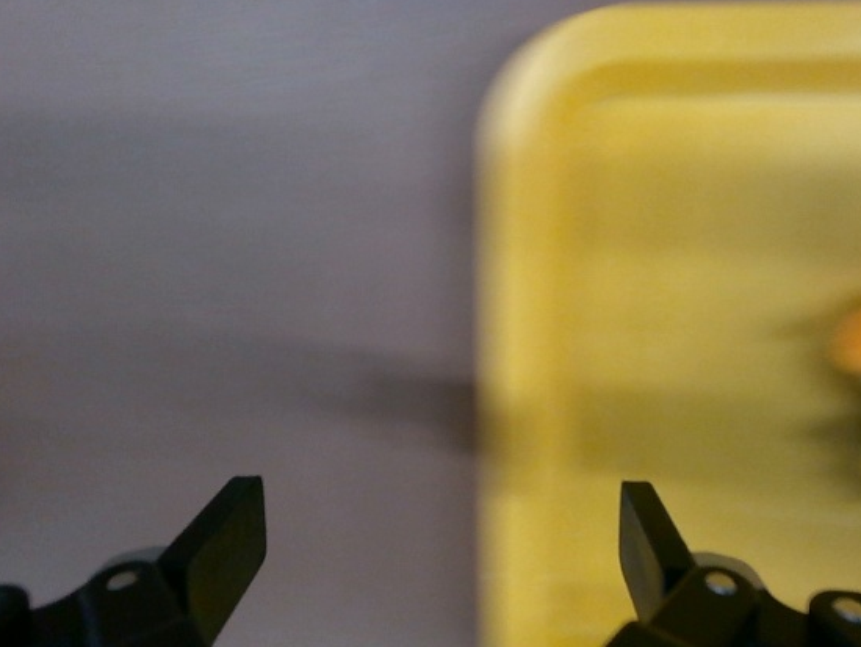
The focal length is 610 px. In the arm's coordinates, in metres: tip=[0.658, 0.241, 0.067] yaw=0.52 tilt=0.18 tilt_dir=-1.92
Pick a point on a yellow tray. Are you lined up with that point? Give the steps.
Yellow tray: pixel (711, 176)
Spot straight below the gripper: (482, 388)
Gap right in the image ≈ 0.078 m
Gap up in the image ≈ 0.080 m
Image right, in the arm's axes = (cos(yaw), sin(yaw)) = (cos(0.52), sin(0.52)) = (0.868, 0.497)
Image up, in the arm's axes = (-sin(yaw), cos(yaw)) = (-0.497, 0.868)
Move = gap right × image right + gap up × image up = 0.078 × (0.868, 0.497) + 0.080 × (-0.497, 0.868) = (0.028, 0.108) m
Target = tip + move = (0.658, 0.241) + (0.028, 0.108) = (0.686, 0.349) m
Distance to move = √(0.028² + 0.108²) = 0.112 m
Lined up (within 0.02 m)? 0.112 ≥ 0.02, so no
